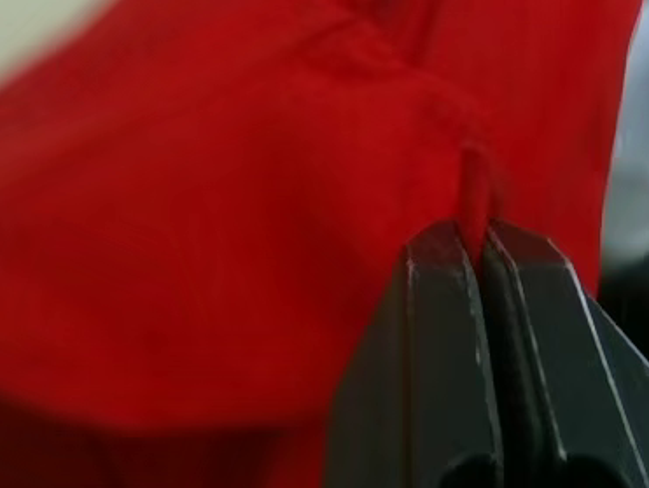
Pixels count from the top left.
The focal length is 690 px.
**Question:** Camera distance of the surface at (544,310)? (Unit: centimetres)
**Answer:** 6.8cm

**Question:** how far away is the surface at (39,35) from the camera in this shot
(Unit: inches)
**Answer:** 7.0in

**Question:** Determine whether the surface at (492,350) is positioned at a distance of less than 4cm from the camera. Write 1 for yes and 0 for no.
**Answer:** 0

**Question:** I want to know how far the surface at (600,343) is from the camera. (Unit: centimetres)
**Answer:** 6.7cm

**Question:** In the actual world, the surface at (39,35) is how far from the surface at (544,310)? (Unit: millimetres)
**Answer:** 156mm

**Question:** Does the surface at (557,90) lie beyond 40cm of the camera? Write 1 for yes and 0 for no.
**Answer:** 0

